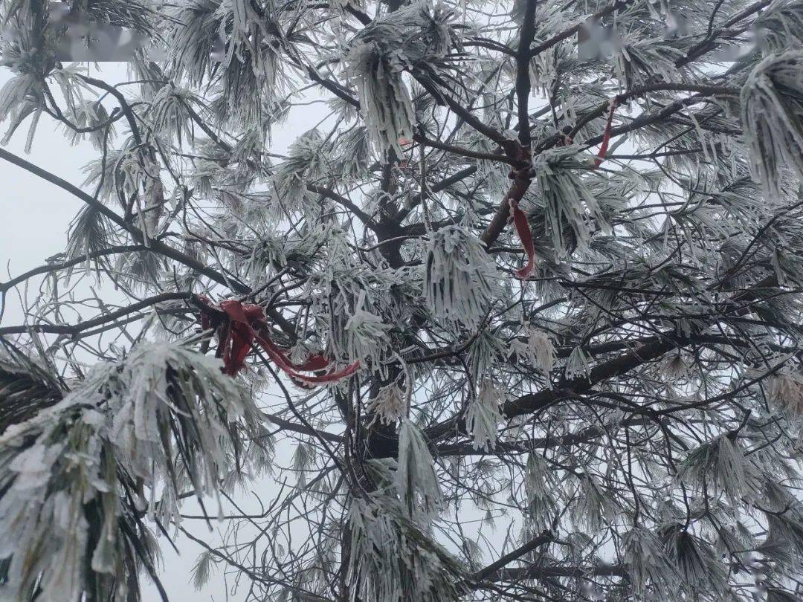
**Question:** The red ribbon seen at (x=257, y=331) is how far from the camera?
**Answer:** The camera is 133.2 cm from the red ribbon seen at (x=257, y=331).

